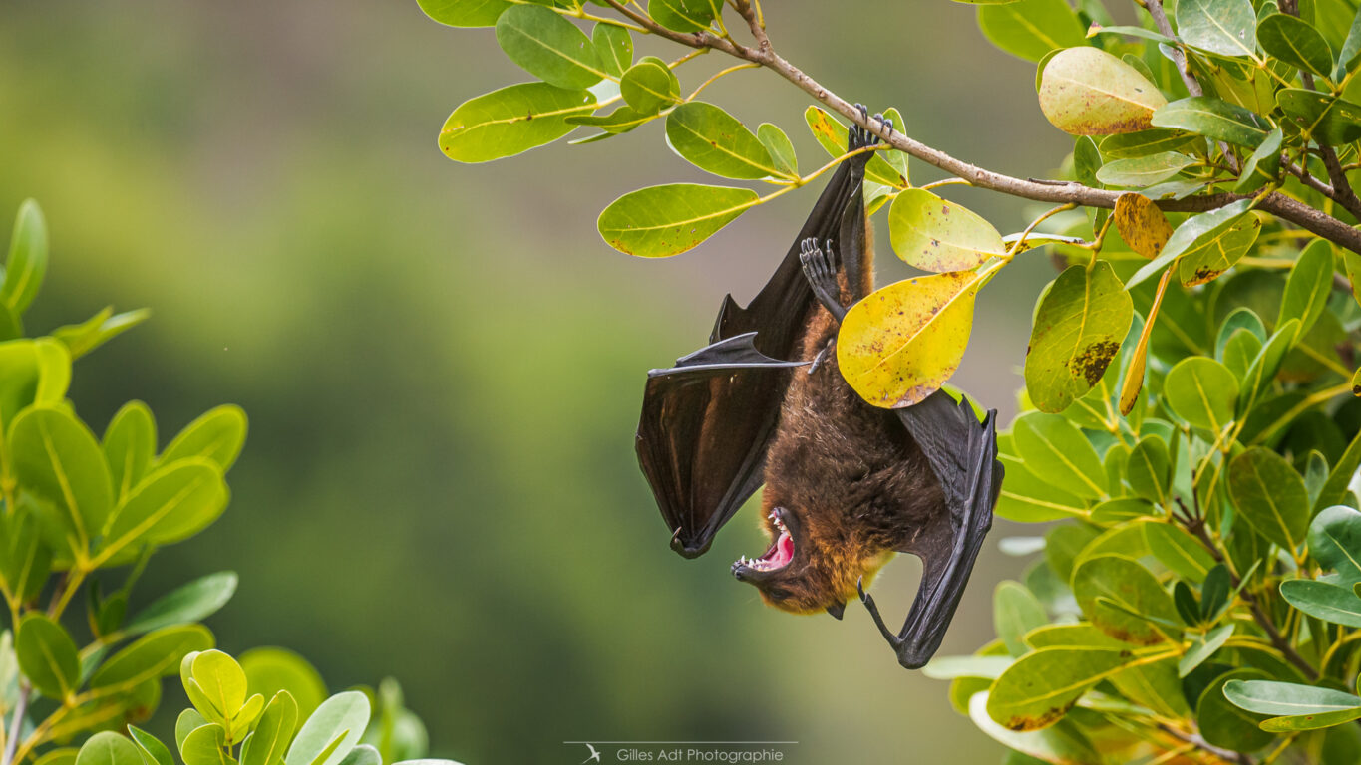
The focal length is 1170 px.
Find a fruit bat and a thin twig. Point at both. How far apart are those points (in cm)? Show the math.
Fruit bat: pixel (821, 442), depth ≈ 52.3 cm
Thin twig: pixel (1244, 593), depth ≈ 55.8 cm
Offset in the image plane ≈ 21.9 cm
Depth offset = 55.8 - 52.3 = 3.5 cm
Total distance = √(offset in the image plane² + depth offset²) = √(21.9² + 3.5²) = 22.2 cm
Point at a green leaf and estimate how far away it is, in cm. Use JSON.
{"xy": [671, 217], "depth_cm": 47.4}
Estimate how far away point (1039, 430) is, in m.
0.573
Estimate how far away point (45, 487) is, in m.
0.645
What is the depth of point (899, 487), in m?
0.525
